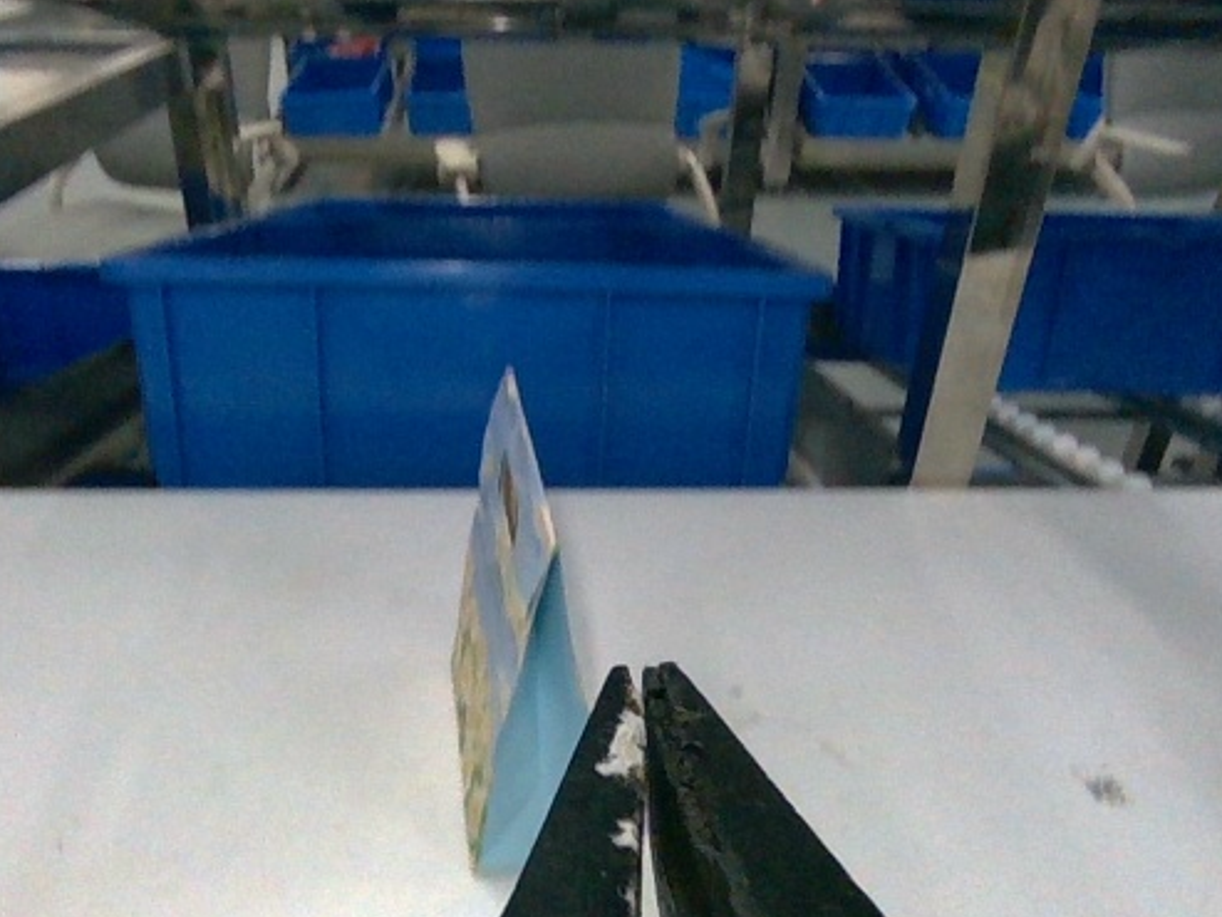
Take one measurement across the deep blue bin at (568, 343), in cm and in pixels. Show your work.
True size ≈ 43.1 cm
Opposite edges: (137, 343), (801, 343)
Apparent size = 801 - 137 = 664 px
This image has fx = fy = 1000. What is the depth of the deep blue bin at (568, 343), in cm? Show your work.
Depth = focal length * true size / apparent size = 1000 * 43.1 / 664 = 64.9 cm
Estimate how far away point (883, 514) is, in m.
0.60
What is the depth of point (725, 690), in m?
0.47
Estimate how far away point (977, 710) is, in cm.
46.1
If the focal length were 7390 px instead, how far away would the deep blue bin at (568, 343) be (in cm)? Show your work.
Depth = focal length * true size / apparent size = 7390 * 43.1 / 664 = 479.7 cm
